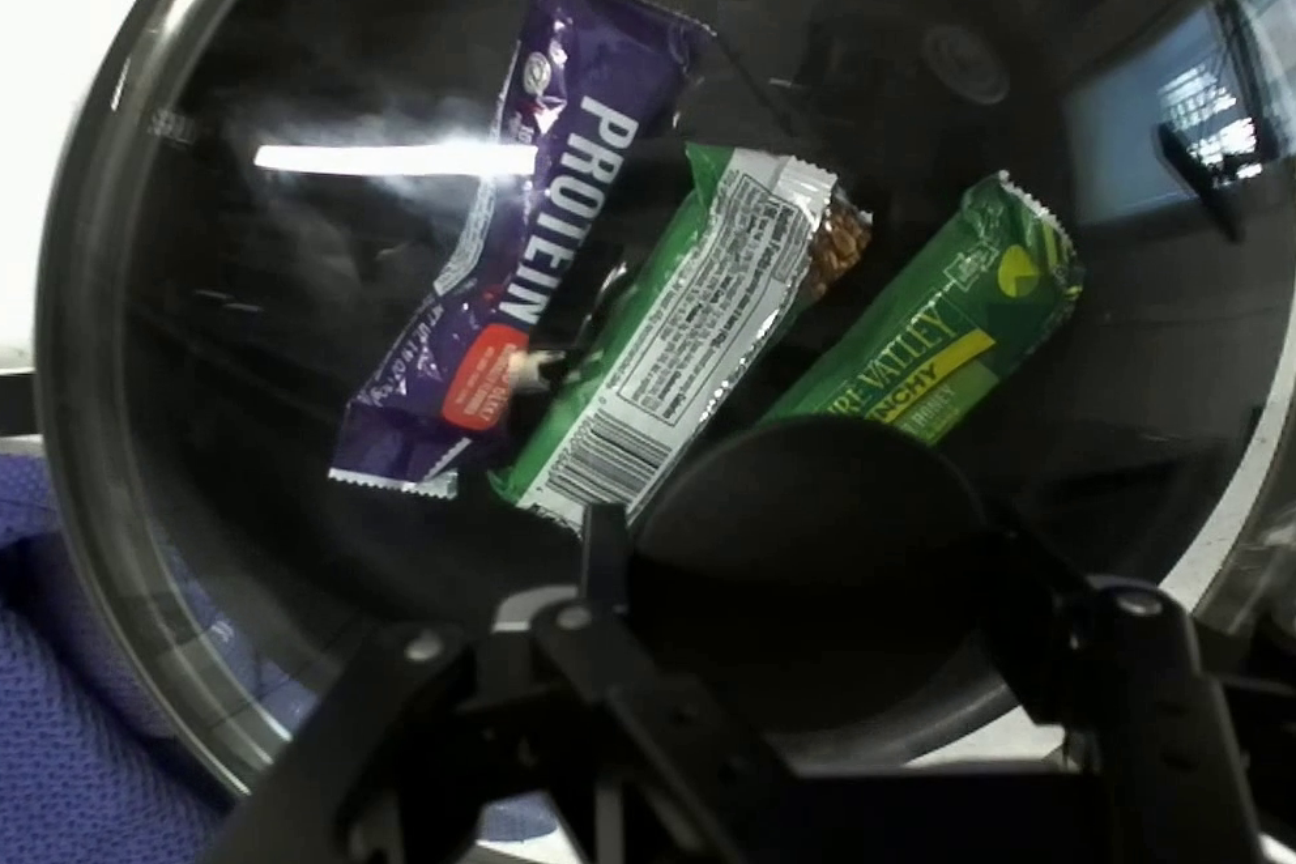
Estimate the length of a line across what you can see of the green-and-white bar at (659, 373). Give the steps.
Real span ≈ 12.3 cm
Endpoints: (568, 526), (789, 157)
Span in pixels = sqrt((789 - 568)^2 + (526 - 157)^2) = 430 px
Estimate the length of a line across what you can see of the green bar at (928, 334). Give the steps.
Real span ≈ 4.2 cm
Endpoints: (881, 292), (992, 391)
Span in pixels = sqrt((992 - 881)^2 + (391 - 292)^2) = 149 px
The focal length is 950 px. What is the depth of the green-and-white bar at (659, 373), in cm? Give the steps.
Distance from the camera = focal length * real span / span in pixels = 950 * 12.3 / 430 = 27.2 cm
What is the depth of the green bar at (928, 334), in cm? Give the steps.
Distance from the camera = focal length * real span / span in pixels = 950 * 4.2 / 149 = 26.8 cm
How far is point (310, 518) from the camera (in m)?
0.276
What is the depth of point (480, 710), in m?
0.109
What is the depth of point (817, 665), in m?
0.152
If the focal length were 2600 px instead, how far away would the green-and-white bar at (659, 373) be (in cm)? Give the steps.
Distance from the camera = focal length * real span / span in pixels = 2600 * 12.3 / 430 = 74.4 cm
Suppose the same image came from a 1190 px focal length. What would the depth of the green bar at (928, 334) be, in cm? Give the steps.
Distance from the camera = focal length * real span / span in pixels = 1190 * 4.2 / 149 = 33.5 cm
